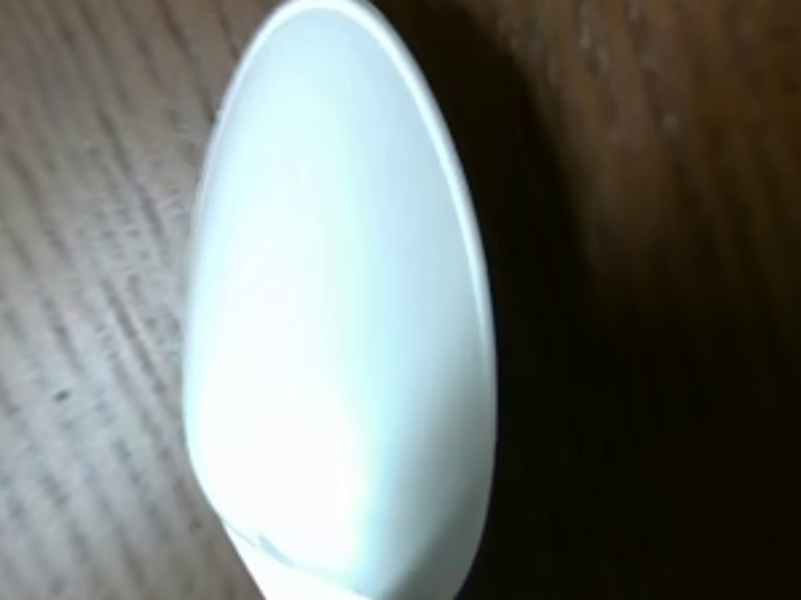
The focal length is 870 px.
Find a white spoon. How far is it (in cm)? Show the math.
Location: (336, 325)
Edges: (188, 334), (491, 334)
Size in pixels = 491 - 188 = 303 px
Physical size: about 3.0 cm
Depth = focal length * physical size / size in pixels = 870 * 3.0 / 303 = 8.6 cm
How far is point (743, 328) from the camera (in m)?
0.083
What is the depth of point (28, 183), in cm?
9.1
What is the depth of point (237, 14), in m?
0.081
